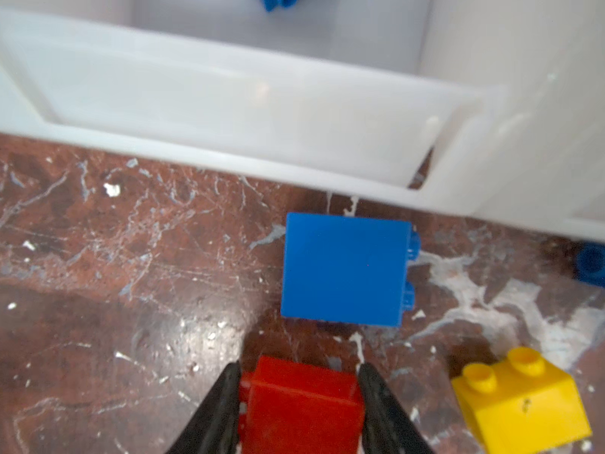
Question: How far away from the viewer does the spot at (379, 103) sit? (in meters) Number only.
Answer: 0.049

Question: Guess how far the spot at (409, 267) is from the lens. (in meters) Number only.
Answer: 0.095

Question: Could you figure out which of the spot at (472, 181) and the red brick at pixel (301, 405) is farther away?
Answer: red brick at pixel (301, 405)

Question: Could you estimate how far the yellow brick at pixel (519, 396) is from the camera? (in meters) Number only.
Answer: 0.082

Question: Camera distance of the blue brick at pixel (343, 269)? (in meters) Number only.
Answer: 0.080

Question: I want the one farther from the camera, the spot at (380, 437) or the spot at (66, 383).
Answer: spot at (66, 383)

